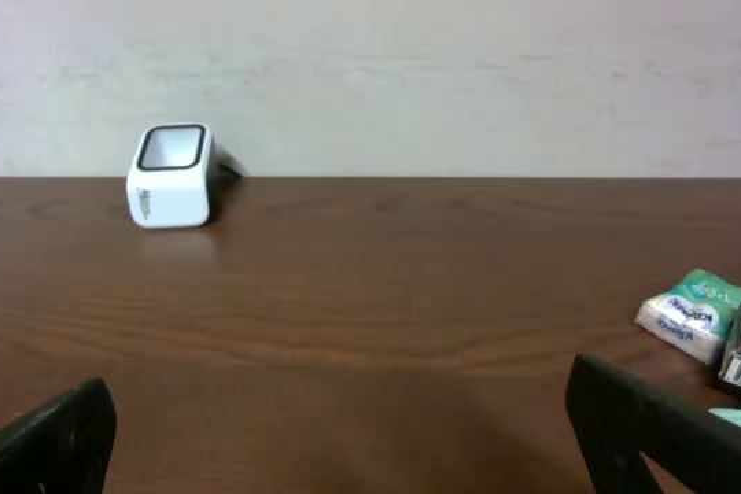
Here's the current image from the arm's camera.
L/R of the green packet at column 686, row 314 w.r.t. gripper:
Right.
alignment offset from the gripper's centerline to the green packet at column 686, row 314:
Right 25.6cm / down 10.5cm.
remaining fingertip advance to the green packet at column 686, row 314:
19.7cm.
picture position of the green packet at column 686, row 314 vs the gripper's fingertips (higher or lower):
Higher.
